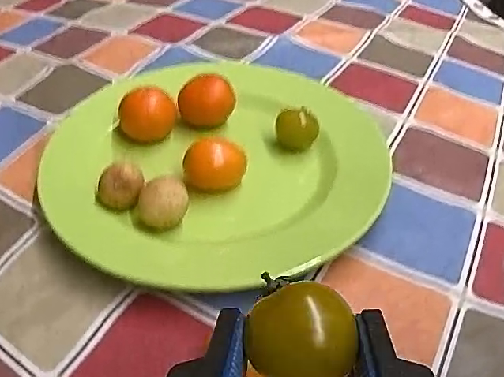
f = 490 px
- In the picture, is the orange fruit at [215, 164] further left or further right than the lime green plate at [298, 210]?
= left
- Is the width of the orange fruit at [215, 164] shorter than 20 mm? True or false?
= false
